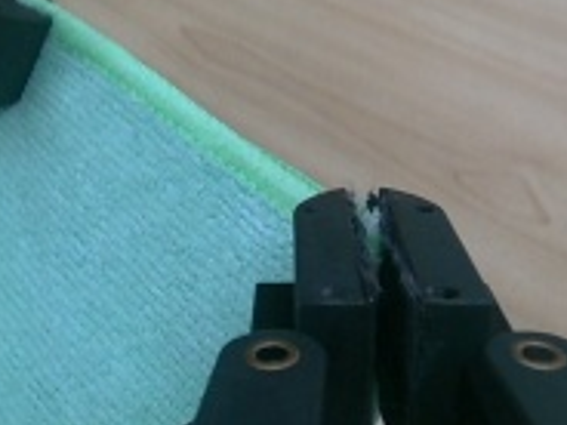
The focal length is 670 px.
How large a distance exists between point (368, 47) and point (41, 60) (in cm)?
13.5

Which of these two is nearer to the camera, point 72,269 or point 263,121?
point 72,269

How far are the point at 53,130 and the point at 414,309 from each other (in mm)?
88

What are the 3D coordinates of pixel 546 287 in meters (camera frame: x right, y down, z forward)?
(0.071, 0.020, 0.177)

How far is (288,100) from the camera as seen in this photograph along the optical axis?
0.233 meters

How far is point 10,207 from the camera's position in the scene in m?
0.117

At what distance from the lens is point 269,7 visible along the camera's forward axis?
0.879ft

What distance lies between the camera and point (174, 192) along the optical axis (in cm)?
11.2

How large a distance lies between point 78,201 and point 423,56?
0.527 feet

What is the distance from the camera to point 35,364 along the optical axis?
0.108 metres

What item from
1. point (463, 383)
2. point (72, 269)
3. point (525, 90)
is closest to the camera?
point (463, 383)

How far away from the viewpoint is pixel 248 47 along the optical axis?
0.253 metres

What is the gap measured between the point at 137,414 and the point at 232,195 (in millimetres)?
36

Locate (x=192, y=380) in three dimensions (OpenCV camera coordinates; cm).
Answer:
(-1.3, 2.5, 9.9)

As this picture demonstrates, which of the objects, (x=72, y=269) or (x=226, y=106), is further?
(x=226, y=106)

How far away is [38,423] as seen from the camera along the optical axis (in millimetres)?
105

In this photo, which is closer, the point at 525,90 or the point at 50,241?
the point at 50,241

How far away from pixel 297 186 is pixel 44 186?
0.155ft

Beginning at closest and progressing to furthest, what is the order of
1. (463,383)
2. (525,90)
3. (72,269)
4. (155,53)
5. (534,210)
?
1. (463,383)
2. (72,269)
3. (534,210)
4. (525,90)
5. (155,53)

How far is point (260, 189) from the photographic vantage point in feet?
0.348

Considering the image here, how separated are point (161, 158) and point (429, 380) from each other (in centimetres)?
6.3

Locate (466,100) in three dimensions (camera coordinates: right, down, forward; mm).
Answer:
(62, -38, 225)

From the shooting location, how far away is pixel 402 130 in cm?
21.9
